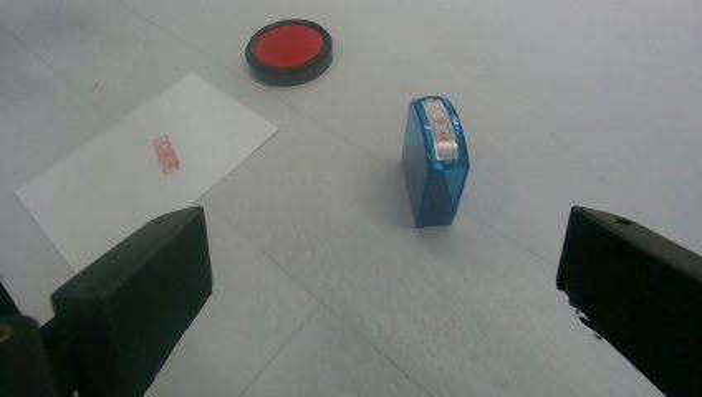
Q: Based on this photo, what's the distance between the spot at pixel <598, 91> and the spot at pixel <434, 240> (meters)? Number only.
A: 0.169
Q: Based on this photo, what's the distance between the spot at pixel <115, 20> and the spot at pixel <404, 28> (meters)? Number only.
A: 0.276
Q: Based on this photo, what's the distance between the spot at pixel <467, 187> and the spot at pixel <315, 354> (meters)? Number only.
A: 0.128
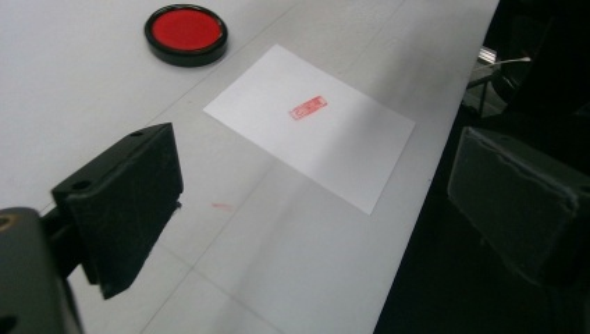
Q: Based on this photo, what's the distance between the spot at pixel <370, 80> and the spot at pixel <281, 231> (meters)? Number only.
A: 0.173
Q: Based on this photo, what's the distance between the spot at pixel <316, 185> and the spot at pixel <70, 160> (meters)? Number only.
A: 0.164
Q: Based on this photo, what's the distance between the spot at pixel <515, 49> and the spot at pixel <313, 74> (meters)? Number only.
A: 0.812
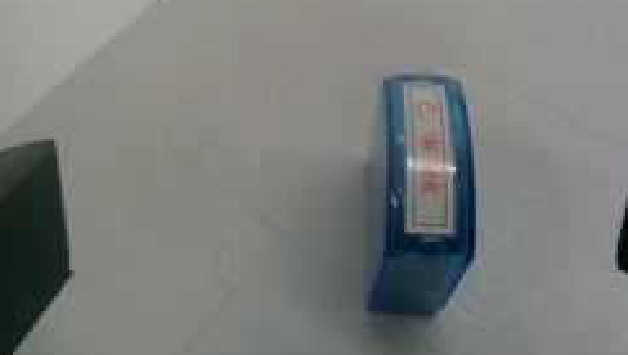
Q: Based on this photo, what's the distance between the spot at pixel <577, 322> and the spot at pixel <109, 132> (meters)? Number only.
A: 0.162
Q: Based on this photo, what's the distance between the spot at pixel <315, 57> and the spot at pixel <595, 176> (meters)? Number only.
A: 0.103
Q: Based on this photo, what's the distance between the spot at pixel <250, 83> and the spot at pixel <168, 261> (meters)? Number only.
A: 0.070
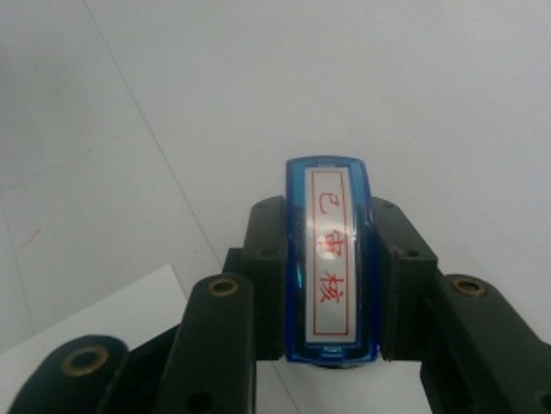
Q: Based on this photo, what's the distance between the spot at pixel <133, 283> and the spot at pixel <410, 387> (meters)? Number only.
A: 0.137
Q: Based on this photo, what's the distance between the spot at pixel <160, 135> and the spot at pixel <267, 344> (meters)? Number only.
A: 0.185
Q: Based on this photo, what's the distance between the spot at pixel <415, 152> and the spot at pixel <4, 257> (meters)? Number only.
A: 0.232
